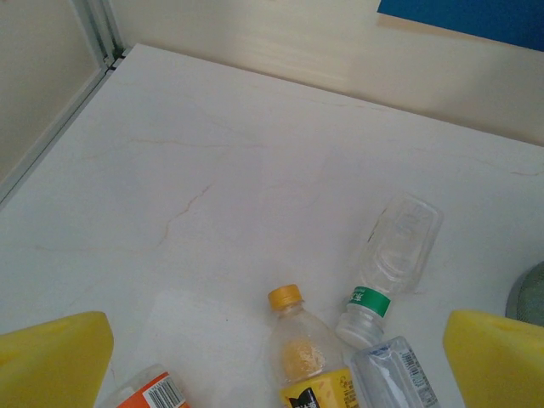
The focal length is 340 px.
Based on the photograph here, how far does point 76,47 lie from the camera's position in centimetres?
49.3

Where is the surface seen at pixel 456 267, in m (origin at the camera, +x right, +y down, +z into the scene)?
(0.211, 0.073, 0.382)

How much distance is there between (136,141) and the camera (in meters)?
0.431

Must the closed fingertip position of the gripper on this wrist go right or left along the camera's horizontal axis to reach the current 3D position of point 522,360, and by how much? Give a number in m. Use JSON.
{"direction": "right", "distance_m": 0.048}

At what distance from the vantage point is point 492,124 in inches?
19.46

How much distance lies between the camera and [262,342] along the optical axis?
0.322 m

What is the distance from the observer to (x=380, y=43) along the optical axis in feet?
1.439

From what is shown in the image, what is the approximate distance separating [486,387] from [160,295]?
31.1 centimetres

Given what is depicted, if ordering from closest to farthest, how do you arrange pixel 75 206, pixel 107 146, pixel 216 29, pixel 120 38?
1. pixel 75 206
2. pixel 107 146
3. pixel 216 29
4. pixel 120 38

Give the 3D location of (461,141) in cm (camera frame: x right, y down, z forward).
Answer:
(27.5, -9.0, 48.4)

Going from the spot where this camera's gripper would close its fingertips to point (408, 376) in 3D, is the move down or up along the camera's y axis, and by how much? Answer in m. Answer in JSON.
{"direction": "down", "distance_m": 0.108}

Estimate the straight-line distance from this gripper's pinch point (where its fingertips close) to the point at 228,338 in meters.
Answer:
0.251

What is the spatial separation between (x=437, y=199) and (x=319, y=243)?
0.173 metres

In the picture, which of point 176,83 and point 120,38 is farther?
point 120,38

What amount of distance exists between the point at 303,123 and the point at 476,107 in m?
0.252

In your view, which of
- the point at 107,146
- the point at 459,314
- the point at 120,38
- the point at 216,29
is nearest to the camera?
the point at 459,314

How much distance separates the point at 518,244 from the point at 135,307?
446 mm

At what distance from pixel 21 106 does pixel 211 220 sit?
0.296 meters

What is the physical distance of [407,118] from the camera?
19.58 inches

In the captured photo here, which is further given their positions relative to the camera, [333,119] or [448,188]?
[333,119]

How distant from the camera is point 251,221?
1.272ft

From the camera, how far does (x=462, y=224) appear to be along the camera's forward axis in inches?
16.23

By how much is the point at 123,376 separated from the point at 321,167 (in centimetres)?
31.7

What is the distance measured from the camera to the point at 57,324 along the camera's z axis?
83mm

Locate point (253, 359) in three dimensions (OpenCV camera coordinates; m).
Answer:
(-0.018, 0.148, 0.314)

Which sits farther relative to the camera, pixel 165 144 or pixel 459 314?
pixel 165 144

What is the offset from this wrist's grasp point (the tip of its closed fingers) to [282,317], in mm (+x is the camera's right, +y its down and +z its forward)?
(8, 68, 208)
